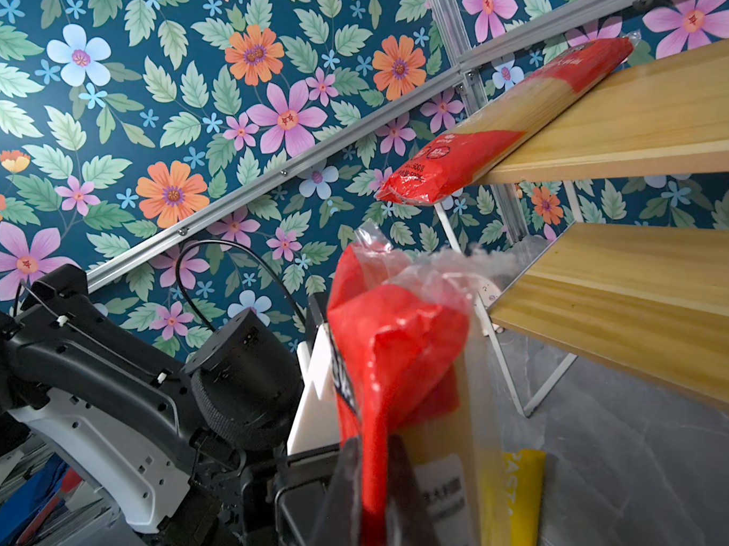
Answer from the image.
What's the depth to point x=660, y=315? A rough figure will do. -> ~32 centimetres
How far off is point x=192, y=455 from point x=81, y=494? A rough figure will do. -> ~81 centimetres
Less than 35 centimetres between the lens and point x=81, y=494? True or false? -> false
